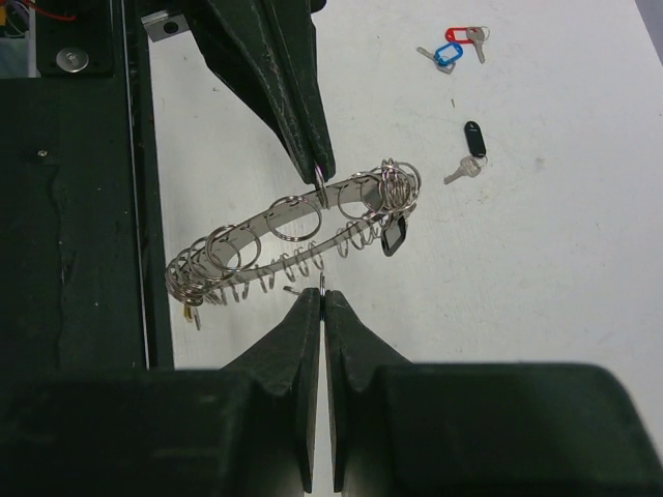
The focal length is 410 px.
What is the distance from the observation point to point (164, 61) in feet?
1.441

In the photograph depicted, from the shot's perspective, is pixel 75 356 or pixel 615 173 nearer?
pixel 75 356

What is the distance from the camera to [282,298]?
0.394 metres

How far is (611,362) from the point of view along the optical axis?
1.456ft

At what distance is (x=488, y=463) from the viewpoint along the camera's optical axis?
2.9cm

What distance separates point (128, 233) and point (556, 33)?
610 mm

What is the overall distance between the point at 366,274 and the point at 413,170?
13.0 centimetres

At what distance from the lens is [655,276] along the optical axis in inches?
19.11

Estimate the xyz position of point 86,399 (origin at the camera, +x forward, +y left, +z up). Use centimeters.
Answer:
(3.2, 1.9, -1.2)

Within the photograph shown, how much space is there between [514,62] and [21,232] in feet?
1.956

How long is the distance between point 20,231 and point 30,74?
0.168 metres

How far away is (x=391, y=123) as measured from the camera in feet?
1.549

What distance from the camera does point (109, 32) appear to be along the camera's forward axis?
0.427 meters

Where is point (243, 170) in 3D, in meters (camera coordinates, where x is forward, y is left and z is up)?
(0.422, 0.088, 0.079)

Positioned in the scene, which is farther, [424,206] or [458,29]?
[458,29]

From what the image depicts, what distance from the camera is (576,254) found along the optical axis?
1.553 ft

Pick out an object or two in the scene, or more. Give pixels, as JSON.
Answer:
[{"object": "large silvery metal keyring", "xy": [271, 216]}]

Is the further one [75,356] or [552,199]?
[552,199]
